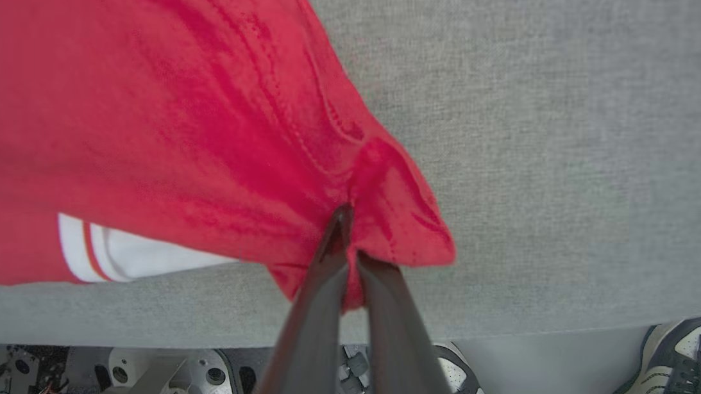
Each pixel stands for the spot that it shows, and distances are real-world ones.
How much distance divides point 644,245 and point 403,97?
11.9cm

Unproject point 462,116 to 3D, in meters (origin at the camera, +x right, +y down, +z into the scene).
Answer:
(0.041, -0.030, 0.115)

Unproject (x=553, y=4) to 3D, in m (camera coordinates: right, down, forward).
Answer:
(0.070, -0.067, 0.106)

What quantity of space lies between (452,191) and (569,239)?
0.05m

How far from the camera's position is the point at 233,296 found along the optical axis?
14.3 centimetres

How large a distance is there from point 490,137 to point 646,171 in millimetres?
64

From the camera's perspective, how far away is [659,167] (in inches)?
4.75

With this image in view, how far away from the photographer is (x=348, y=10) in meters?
0.10

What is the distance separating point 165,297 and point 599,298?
0.20 m

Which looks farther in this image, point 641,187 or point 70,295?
point 70,295

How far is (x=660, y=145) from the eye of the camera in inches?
4.70

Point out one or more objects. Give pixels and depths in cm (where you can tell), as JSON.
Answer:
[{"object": "shirt", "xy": [124, 84]}, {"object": "cushion", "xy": [573, 116], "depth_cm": 11.6}]

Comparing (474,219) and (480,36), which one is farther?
(474,219)

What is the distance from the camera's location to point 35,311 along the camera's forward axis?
0.15m

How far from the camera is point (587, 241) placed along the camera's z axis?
0.13 metres

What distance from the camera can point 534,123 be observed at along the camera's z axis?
116mm

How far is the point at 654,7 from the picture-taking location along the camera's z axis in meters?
0.11

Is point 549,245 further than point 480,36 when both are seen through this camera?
Yes
